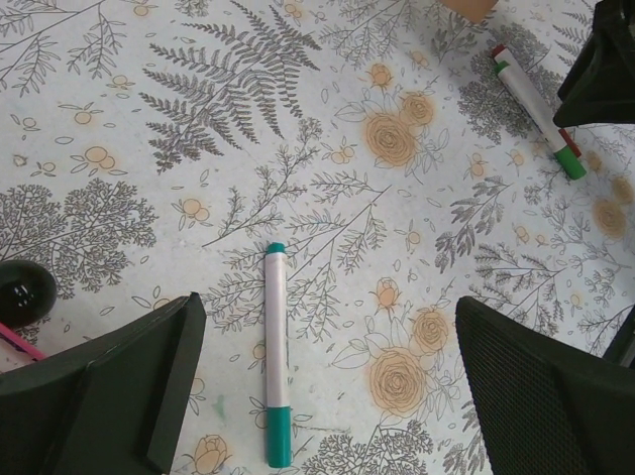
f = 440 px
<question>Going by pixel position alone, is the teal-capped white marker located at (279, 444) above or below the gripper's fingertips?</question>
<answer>below</answer>
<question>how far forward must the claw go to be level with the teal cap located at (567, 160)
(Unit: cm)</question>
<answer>about 21.7 cm</answer>
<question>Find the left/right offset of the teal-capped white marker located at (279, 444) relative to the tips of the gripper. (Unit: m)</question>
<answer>0.026 m left</answer>
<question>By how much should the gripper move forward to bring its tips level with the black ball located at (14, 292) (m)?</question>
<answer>about 0.022 m</answer>
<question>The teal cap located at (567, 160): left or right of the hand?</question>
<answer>right</answer>
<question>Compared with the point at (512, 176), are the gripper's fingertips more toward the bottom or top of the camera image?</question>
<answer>bottom</answer>
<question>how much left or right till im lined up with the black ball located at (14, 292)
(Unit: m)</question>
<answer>0.135 m left</answer>
